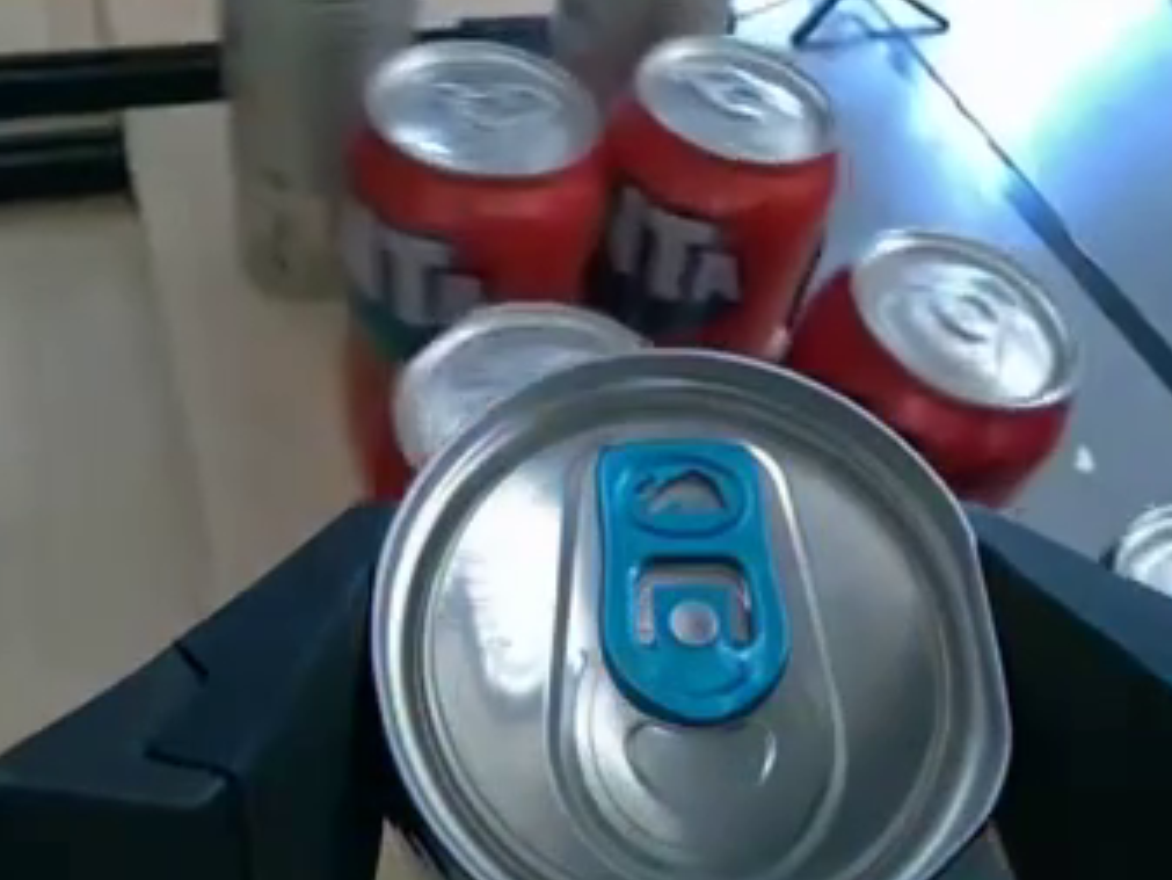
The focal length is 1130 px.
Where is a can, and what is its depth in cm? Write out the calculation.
Position in the image: (690, 669)
Edge pixels: (383, 726), (985, 613)
Apparent size = √((985 − 383)² + (726 − 613)²) = 613 px
Real size ≈ 4.8 cm
Distance = focal length × real size / apparent size = 1130 × 4.8 / 613 = 8.8 cm
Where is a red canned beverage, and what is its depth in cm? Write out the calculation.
Position in the image: (721, 126)
Edge pixels: (616, 180), (826, 209)
Apparent size = √((826 − 616)² + (209 − 180)²) = 212 px
Real size ≈ 5.6 cm
Distance = focal length × real size / apparent size = 1130 × 5.6 / 212 = 29.8 cm
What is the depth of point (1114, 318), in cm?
191.1
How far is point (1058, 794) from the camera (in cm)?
7.9
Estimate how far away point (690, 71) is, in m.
0.30
